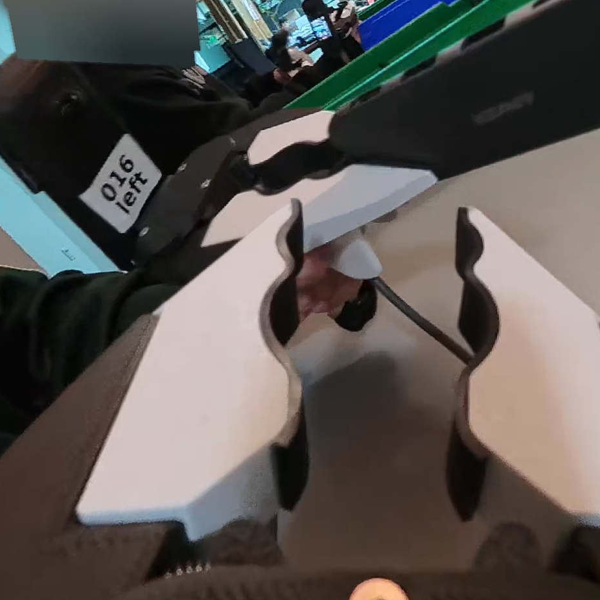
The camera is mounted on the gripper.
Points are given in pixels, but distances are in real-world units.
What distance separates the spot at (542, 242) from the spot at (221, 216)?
18.7 cm
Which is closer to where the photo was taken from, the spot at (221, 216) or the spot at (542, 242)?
the spot at (221, 216)
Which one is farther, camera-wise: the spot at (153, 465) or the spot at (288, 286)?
the spot at (288, 286)
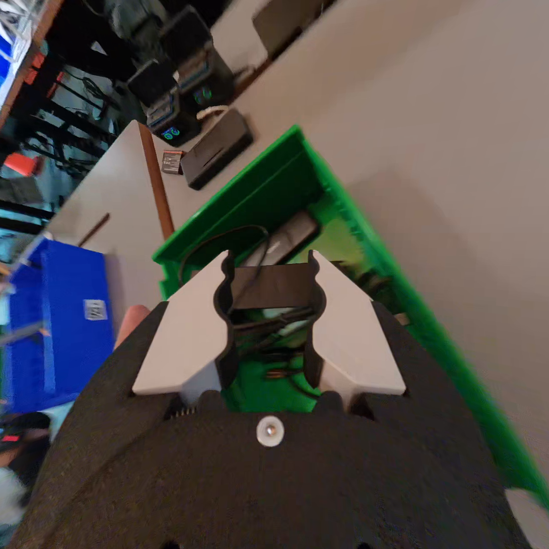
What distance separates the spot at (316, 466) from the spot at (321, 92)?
37.7 cm
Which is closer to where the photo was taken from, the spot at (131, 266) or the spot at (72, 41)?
the spot at (131, 266)
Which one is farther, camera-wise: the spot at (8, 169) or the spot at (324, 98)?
the spot at (8, 169)
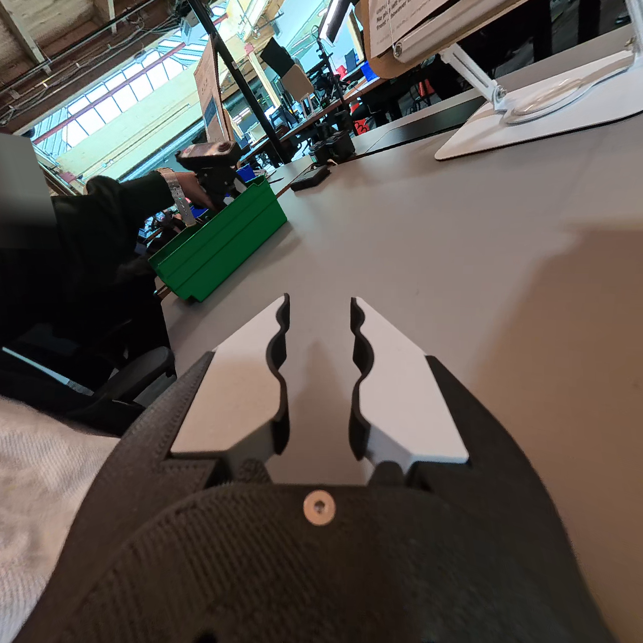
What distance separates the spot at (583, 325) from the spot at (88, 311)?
119.9 cm
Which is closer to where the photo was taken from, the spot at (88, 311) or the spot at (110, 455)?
the spot at (110, 455)
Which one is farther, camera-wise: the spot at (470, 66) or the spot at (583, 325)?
the spot at (470, 66)
